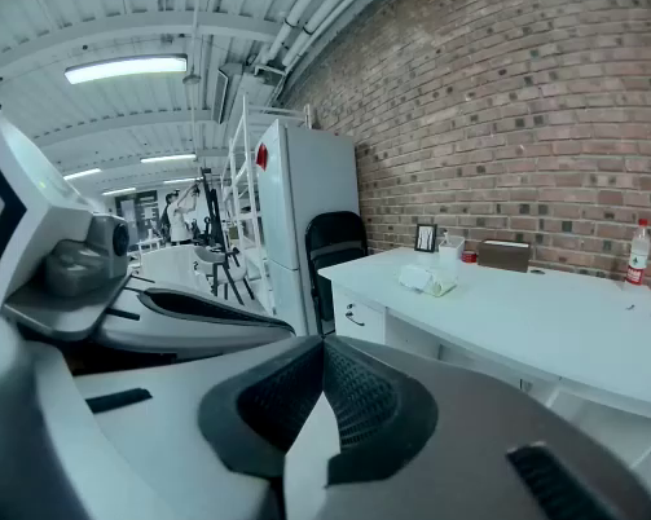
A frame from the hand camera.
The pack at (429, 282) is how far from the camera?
Looks like 50.7 cm.
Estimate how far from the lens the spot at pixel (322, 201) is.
Depth: 111.5 cm.
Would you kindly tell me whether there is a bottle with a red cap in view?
Yes, a bottle with a red cap stands at the right edge of the photo.
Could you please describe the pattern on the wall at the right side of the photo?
The wall shows rows of reddish-brown bricks with lighter mortar lines and some scattered darker bricks.
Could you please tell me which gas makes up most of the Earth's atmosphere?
Nitrogen
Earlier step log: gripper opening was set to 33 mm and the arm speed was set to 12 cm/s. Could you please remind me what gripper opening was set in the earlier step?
33 mm
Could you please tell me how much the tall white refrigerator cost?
I'm sorry, but the photo can't show what the refrigerator cost.
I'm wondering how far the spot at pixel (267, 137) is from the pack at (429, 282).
That's roughly 114.3 cm.
